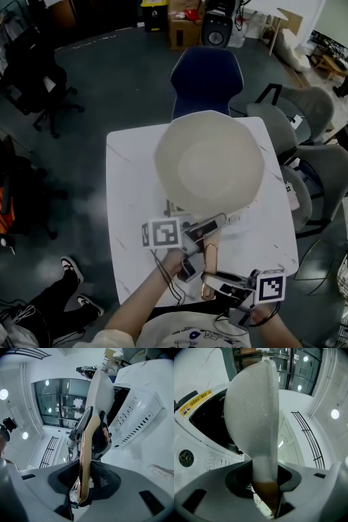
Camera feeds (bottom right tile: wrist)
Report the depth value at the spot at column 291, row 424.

About 2.23 meters.

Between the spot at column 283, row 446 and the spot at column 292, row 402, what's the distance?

About 3.07 meters.

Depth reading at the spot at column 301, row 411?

About 2.91 meters.

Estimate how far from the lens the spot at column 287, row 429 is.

About 2.94 meters.

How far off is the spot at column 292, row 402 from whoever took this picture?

About 2.42 meters.

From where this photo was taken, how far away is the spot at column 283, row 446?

About 3.63 meters.

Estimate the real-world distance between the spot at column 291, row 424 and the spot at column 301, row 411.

About 1.97 meters.

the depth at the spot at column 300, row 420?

About 2.55 meters.

